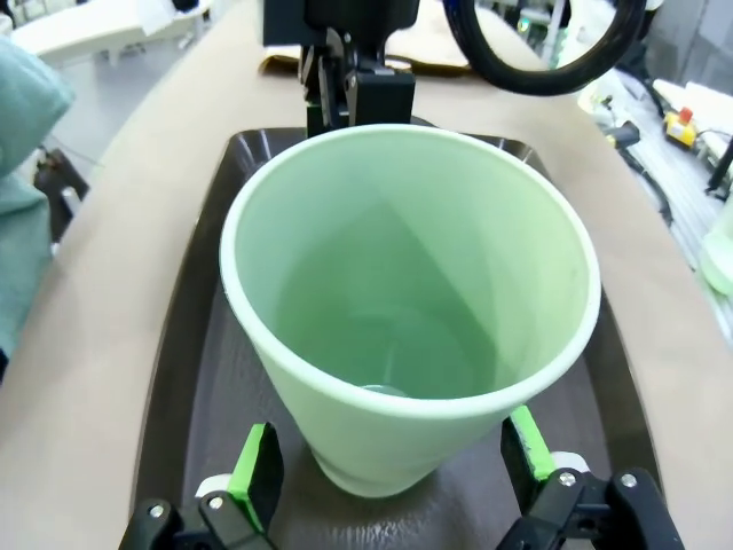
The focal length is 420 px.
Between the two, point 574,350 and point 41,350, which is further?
point 41,350

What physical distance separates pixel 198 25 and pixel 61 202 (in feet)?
3.584

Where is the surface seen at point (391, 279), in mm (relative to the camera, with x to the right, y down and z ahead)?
(9, -1, 158)

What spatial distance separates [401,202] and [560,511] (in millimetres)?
101

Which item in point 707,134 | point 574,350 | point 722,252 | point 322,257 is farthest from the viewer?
point 707,134

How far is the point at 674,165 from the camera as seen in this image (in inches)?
28.59

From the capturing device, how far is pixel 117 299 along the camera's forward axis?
26.7 centimetres

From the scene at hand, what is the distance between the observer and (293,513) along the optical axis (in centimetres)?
18.9

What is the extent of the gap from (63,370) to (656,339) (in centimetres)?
44.1

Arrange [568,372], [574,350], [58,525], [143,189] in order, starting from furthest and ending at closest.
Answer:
[143,189] → [568,372] → [58,525] → [574,350]

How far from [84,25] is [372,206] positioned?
135.4 cm

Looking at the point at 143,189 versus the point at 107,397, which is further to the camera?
the point at 143,189

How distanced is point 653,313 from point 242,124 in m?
0.439

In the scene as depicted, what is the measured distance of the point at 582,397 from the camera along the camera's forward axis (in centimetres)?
23.7

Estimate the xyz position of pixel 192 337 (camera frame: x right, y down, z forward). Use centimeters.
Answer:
(-10.7, 3.4, 24.1)

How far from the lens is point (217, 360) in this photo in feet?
0.792

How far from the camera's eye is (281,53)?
1.568 ft

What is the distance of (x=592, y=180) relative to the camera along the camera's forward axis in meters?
0.395

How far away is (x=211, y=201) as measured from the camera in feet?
0.975

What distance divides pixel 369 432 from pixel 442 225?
0.080m

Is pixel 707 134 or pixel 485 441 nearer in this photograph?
pixel 485 441

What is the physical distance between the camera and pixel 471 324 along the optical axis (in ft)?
0.505

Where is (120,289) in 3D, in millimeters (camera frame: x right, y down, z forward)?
(-183, 6, 273)
